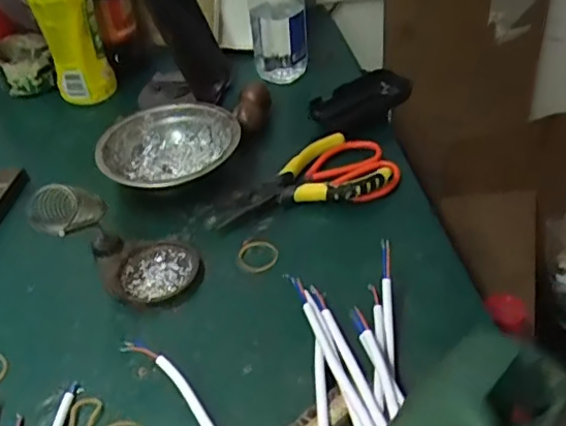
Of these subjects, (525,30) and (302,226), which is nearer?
(302,226)

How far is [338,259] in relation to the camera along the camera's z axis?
447mm

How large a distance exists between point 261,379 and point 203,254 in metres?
0.128

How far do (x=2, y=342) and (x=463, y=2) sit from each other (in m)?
0.639

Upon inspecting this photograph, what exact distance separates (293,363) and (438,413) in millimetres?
210

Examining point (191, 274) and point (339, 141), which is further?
point (339, 141)

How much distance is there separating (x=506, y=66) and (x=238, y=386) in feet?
2.271

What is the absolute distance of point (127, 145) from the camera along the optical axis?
0.547 metres

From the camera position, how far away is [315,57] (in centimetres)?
64.8

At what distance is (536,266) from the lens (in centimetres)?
101.3

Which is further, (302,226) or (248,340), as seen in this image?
(302,226)

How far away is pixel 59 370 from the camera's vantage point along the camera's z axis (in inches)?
15.50

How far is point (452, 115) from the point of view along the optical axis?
3.393 ft

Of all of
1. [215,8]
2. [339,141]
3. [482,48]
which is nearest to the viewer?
[339,141]

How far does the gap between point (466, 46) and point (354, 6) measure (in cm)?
18.2

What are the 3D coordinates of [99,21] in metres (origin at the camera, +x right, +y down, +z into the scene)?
(-0.201, -0.210, 0.636)

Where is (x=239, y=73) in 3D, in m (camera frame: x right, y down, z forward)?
(-0.051, -0.162, 0.677)

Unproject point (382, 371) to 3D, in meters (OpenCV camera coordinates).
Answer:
(0.058, 0.092, 0.337)

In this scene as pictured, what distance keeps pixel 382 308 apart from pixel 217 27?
1.524 ft

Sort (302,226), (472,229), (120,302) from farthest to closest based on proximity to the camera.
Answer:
(472,229) > (302,226) > (120,302)

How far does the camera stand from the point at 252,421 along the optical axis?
1.116 ft

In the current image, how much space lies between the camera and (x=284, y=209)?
490 mm

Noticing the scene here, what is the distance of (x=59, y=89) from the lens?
0.650 meters
